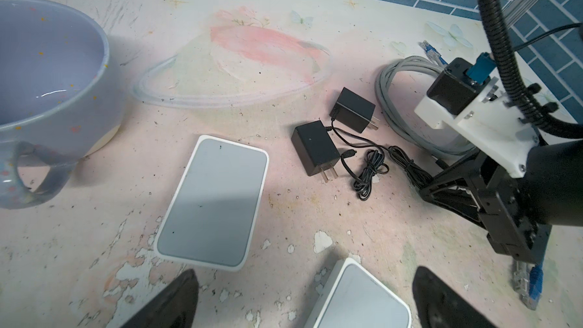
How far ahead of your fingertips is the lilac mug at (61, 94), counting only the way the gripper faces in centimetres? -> Approximately 15.3 cm
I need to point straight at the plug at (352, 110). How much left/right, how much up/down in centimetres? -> 6.5 cm right, then 0.6 cm up
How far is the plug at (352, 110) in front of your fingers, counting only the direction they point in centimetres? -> Approximately 20.6 cm
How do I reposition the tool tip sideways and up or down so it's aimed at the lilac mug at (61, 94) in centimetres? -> 23.0 cm left, then 4.0 cm up
